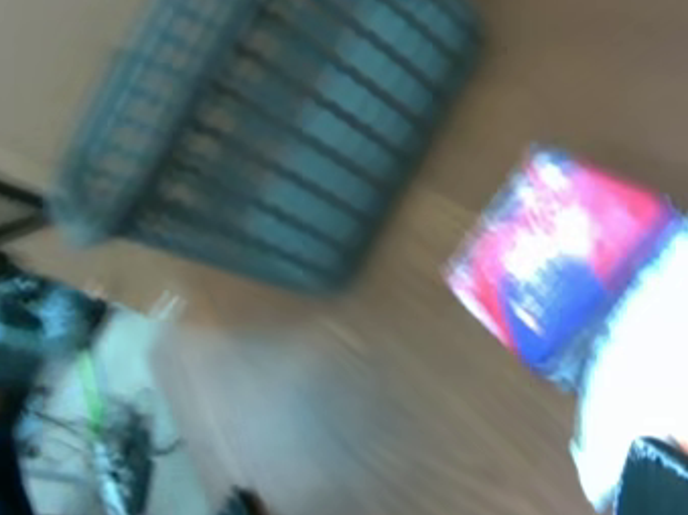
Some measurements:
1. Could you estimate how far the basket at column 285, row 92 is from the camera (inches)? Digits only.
22.0
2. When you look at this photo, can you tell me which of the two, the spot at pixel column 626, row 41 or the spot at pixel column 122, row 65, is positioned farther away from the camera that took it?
spot at pixel column 122, row 65
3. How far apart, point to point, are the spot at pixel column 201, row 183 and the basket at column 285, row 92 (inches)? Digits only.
4.2
